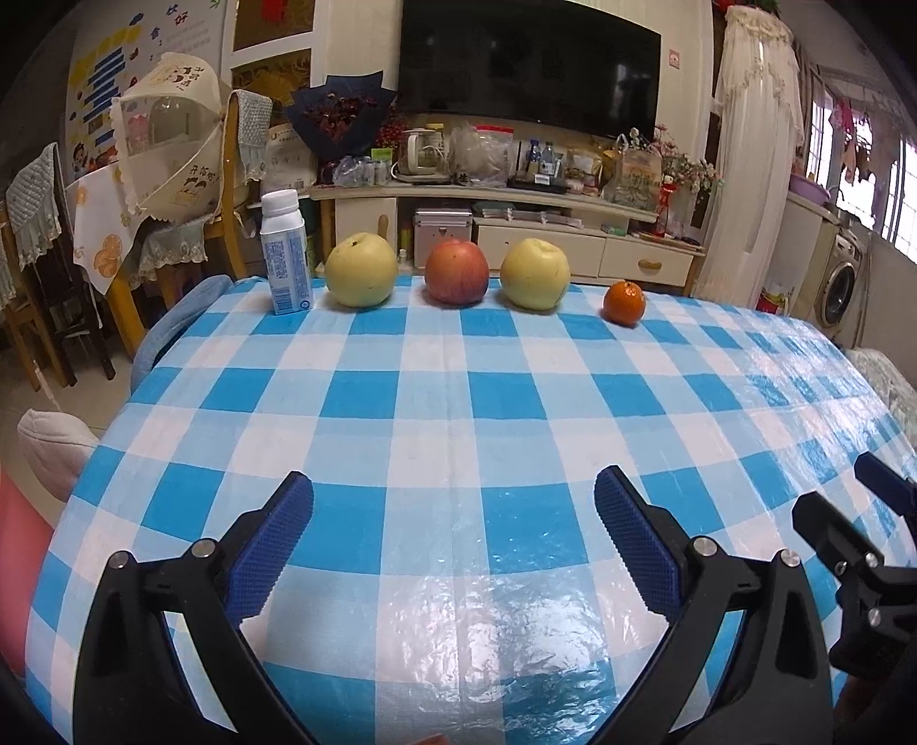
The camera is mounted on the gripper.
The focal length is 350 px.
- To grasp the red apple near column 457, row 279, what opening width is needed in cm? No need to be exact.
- 7 cm
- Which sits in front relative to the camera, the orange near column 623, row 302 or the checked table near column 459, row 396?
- the checked table
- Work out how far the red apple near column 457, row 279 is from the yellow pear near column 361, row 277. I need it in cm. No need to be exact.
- 10 cm
